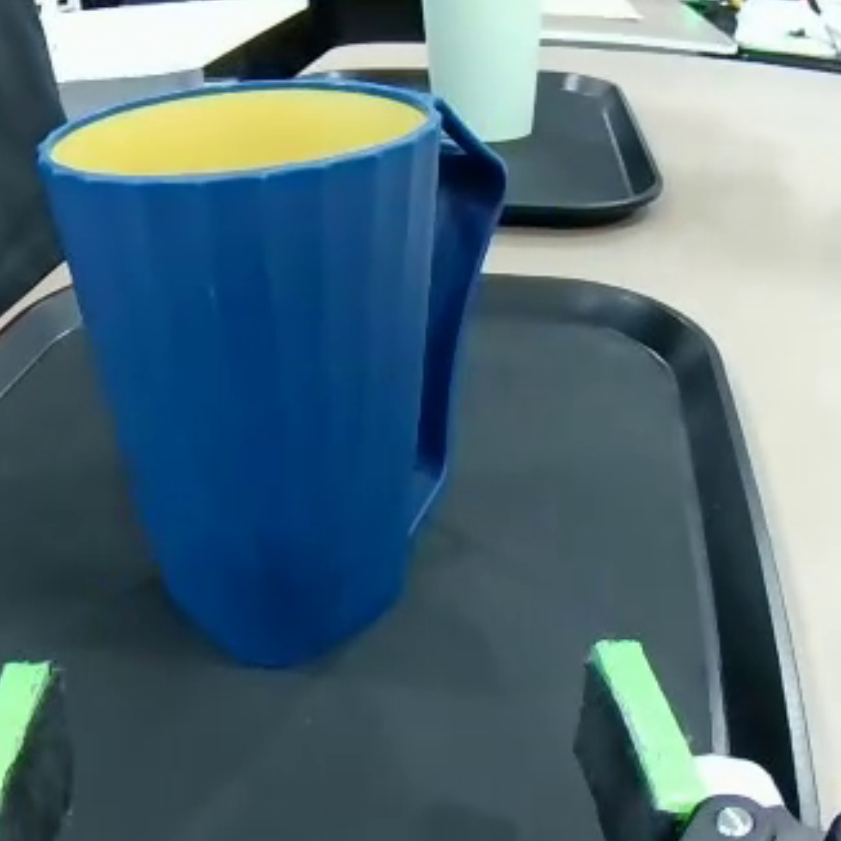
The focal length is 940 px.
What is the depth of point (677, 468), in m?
0.267
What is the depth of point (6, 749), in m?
0.109
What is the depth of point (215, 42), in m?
1.105
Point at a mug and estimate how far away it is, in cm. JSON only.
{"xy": [272, 367], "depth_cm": 16.9}
